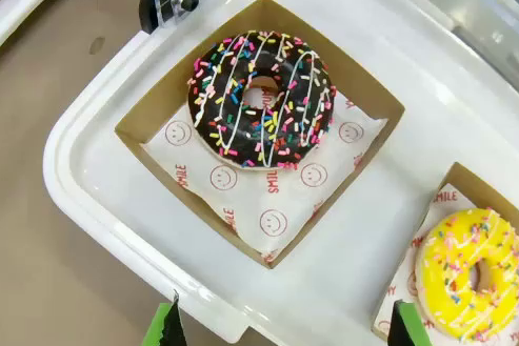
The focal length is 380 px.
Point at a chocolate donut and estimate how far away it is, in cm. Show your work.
Location: (274, 135)
Edges: (188, 99), (333, 99)
Span in pixels = 333 - 188 = 145 px
Actual span ≈ 9.0 cm
Distance = focal length × actual span / span in pixels = 380 × 9.0 / 145 = 23.6 cm
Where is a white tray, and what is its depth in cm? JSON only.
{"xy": [465, 116], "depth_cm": 28.4}
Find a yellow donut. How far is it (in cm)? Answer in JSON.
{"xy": [473, 237], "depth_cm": 22.9}
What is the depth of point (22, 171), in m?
0.236
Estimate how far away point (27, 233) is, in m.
0.231
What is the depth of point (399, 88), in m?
0.279
